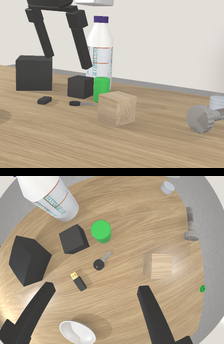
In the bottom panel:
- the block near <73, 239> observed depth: 12.7 cm
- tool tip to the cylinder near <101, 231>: 7.8 cm
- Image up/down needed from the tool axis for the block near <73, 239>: Up
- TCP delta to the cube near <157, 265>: 8.9 cm right / 0.7 cm up / 4.0 cm forward
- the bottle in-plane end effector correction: 5.9 cm left / 11.0 cm up
